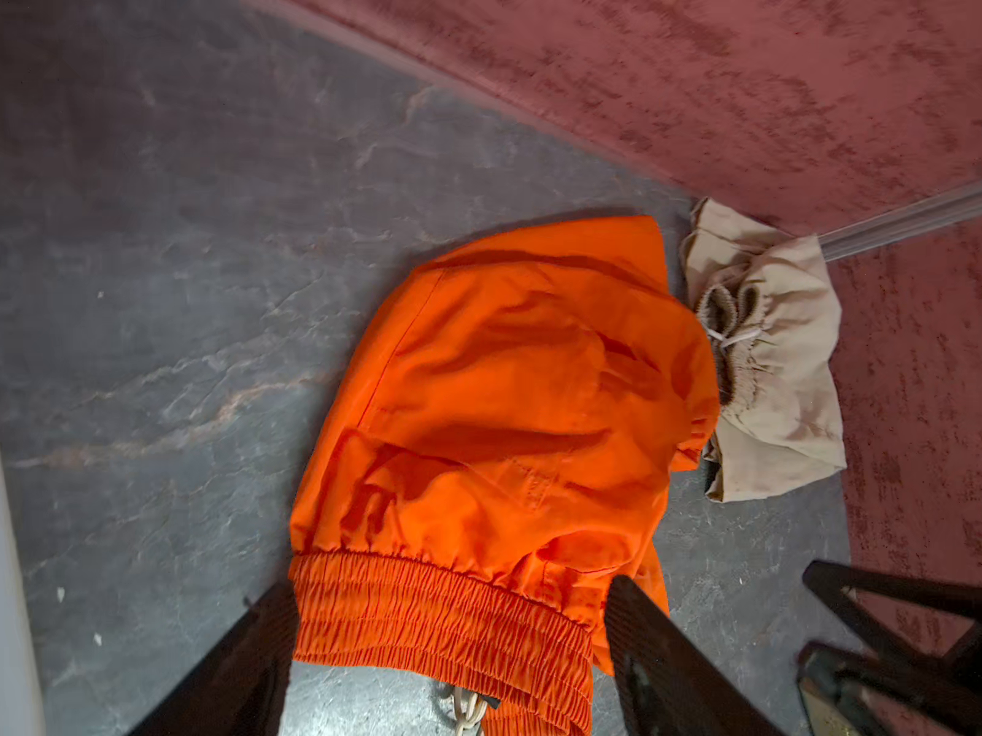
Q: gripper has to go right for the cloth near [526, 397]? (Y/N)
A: Y
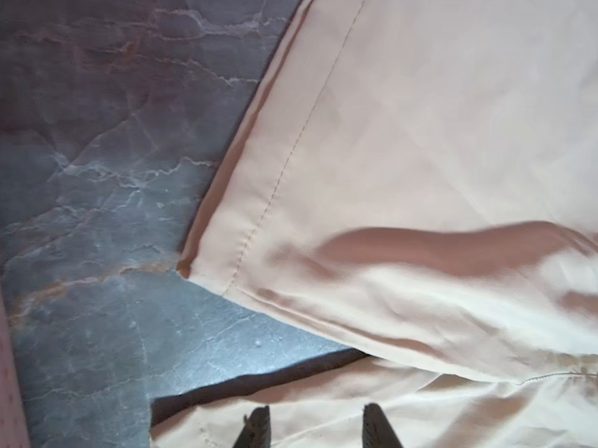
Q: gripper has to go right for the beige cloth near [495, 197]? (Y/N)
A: Y
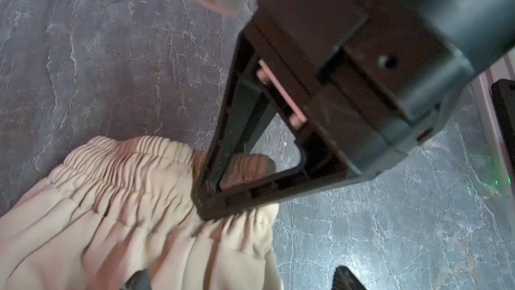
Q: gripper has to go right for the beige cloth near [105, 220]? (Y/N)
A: N
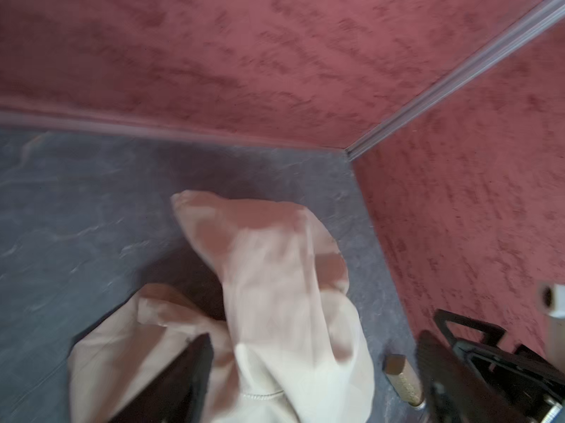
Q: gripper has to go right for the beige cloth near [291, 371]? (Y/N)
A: N
